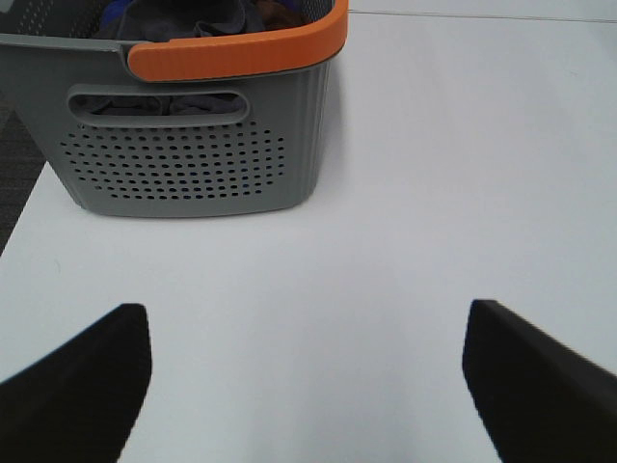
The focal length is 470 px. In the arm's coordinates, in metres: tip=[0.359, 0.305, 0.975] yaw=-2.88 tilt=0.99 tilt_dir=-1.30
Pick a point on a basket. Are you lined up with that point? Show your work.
Basket: at (194, 164)
Where the gripper would land if lowered straight down: below the picture
Offset right in the picture ≈ -0.087 m
Offset up in the picture ≈ 0.208 m
Picture right, in the arm's axes = (cos(yaw), sin(yaw)) = (cos(-2.88), sin(-2.88)) = (-0.966, -0.259)
Picture up, in the arm's axes = (-sin(yaw), cos(yaw)) = (0.259, -0.966)
Move = offset right × picture right + offset up × picture up = -0.087 × (-0.966, -0.259) + 0.208 × (0.259, -0.966) = (0.138, -0.178) m
Goal = tip + move = (0.359, 0.305) + (0.138, -0.178) = (0.497, 0.127) m
Distance to move = √(0.138² + (-0.178)²) = 0.225 m
Lined up (within 0.02 m)? 0.225 ≥ 0.02, so no
